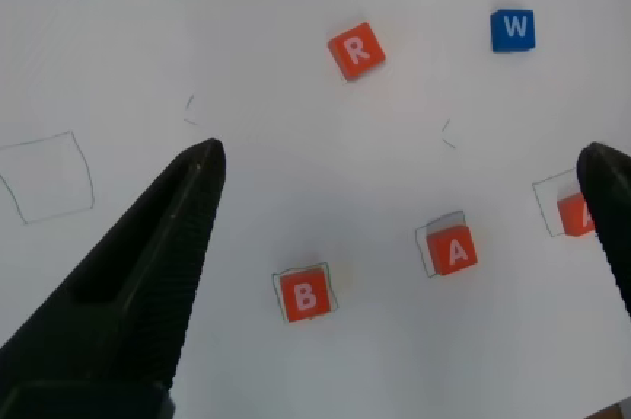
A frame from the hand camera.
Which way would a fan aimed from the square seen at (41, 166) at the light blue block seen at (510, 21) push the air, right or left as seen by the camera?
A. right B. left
A.
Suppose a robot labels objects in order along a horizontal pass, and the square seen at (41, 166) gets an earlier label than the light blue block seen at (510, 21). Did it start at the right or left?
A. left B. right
A.
